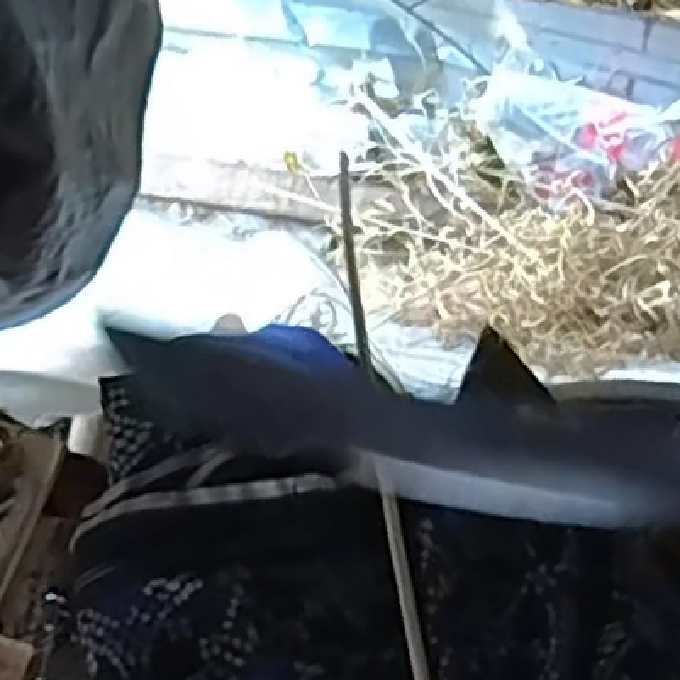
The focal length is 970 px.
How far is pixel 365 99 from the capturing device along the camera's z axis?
1134 millimetres

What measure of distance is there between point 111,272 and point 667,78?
2.129ft

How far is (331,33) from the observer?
112.3 cm

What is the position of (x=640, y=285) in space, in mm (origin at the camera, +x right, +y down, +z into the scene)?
(309, -56, 975)

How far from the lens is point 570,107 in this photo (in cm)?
102.9

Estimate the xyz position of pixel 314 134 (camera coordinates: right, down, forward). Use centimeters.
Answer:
(-2.6, -23.4, 114.0)

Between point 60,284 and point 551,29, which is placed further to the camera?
point 551,29

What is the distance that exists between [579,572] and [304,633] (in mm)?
110

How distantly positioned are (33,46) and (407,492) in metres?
0.40

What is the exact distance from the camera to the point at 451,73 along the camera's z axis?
1111 millimetres

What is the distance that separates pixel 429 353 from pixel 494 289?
103 millimetres

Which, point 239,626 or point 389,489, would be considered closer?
point 239,626

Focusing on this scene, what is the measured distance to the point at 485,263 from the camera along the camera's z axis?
1.03 meters

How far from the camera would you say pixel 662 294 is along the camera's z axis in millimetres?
955

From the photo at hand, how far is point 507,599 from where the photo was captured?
0.37 m

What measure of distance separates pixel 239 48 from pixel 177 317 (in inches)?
14.06

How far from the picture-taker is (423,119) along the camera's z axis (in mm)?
1124

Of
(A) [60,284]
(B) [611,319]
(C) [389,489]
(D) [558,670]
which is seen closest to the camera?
(D) [558,670]

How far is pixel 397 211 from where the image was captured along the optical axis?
1085 mm

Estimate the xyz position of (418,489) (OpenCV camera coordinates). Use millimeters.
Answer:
(31, 59, 379)

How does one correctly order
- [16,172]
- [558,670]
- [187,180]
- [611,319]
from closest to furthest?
1. [558,670]
2. [16,172]
3. [611,319]
4. [187,180]

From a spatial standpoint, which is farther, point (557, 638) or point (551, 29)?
point (551, 29)

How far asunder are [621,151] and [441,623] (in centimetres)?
79.2
